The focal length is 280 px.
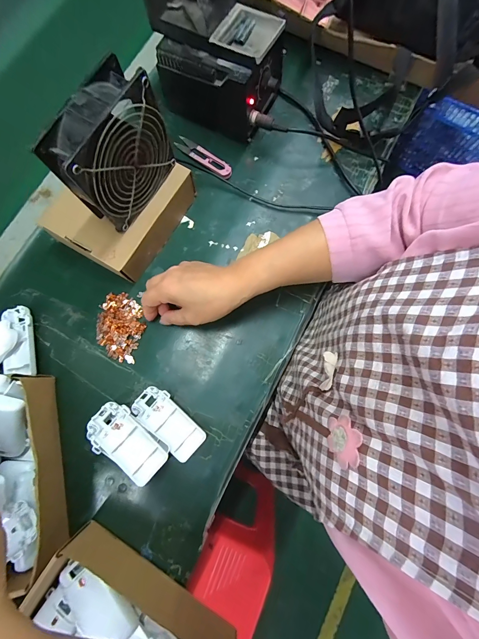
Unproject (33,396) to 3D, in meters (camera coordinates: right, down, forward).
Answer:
(-0.226, 0.085, 0.312)

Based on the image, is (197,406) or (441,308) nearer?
(441,308)

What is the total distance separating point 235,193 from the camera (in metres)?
0.42

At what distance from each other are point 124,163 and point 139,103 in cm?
5.5

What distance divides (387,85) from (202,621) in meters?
0.76

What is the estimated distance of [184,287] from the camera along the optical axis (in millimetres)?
310

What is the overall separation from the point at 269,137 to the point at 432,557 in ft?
1.67

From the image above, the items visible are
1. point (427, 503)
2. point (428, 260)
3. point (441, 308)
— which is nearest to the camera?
point (427, 503)

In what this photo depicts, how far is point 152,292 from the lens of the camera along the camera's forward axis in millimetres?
326

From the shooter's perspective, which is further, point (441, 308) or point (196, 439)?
point (196, 439)

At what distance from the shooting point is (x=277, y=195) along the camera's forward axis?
421 mm

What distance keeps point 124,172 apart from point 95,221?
0.269 feet

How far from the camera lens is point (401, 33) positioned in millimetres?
417

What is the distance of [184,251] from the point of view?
0.40 meters

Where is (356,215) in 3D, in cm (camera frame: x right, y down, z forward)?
(12.7, -11.3, 30.8)

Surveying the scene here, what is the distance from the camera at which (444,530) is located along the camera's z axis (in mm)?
162

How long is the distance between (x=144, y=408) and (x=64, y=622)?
219 mm

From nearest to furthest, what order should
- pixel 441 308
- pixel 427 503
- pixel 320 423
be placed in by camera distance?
pixel 427 503 → pixel 441 308 → pixel 320 423

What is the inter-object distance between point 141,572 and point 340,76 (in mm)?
733

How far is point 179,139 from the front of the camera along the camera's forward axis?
43.9 cm

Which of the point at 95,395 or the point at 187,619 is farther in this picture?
the point at 95,395

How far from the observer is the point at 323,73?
0.47 metres

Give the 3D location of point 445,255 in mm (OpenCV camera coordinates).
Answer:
(156, -48, 215)
